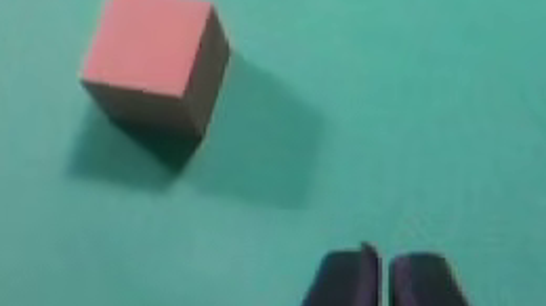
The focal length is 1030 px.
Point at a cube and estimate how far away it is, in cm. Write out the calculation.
Location: (156, 61)
Opposite edges: (94, 39), (222, 80)
Apparent span = √((222 − 94)² + (80 − 39)²) = 134 px
True span ≈ 3.8 cm
Distance from the camera = focal length × true span / apparent span = 1030 × 3.8 / 134 = 29.2 cm
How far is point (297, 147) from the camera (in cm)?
30.0
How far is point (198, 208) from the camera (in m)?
0.294
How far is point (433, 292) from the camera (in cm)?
10.3
